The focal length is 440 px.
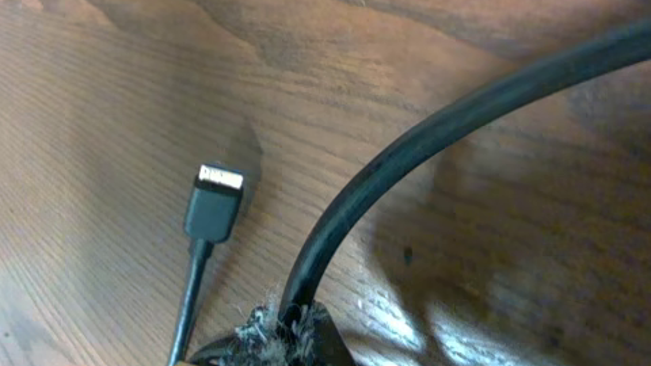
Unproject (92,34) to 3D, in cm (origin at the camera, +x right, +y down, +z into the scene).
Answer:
(-10.6, -6.8, 19.1)

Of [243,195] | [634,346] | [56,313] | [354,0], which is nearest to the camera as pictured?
[634,346]

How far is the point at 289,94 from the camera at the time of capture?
5.02 inches

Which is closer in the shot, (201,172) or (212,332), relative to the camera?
(201,172)

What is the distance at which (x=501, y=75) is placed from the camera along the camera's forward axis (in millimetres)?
95

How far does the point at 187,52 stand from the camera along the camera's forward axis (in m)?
0.153

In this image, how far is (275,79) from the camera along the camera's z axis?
13.0 cm

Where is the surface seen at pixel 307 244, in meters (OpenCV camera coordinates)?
(-0.004, 0.014, 0.098)

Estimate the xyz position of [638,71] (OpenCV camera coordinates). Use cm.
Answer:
(5.4, -1.9, 8.3)

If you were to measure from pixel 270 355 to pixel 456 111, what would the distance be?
59 millimetres

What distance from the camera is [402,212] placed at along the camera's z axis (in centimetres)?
11.0

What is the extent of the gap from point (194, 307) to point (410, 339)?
8.6 centimetres

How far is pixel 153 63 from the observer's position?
0.540ft

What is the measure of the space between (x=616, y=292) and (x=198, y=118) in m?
0.126

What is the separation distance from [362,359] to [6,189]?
0.280 meters

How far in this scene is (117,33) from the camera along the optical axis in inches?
7.02

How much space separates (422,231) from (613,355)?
4.2 centimetres

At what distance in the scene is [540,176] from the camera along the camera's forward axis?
9.2 cm

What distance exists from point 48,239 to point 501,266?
24.6 cm

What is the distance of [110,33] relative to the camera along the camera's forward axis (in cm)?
18.1

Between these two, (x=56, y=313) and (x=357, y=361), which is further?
(x=56, y=313)

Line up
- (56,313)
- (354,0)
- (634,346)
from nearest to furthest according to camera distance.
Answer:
(634,346), (354,0), (56,313)

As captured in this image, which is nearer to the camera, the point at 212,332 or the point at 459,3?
the point at 459,3
